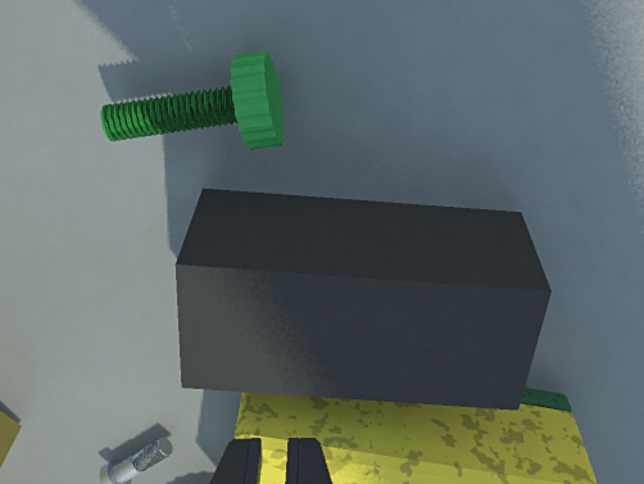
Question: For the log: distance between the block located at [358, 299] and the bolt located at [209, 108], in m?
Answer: 0.050 metres.

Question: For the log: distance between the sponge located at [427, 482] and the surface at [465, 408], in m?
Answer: 0.025 metres.

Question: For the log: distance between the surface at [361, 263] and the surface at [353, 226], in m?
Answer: 0.015 metres.

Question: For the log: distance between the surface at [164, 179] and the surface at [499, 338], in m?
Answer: 0.085 metres.

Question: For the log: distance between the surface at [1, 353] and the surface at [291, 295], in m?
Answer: 0.099 metres.

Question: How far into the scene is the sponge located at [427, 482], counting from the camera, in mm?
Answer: 177 millimetres.

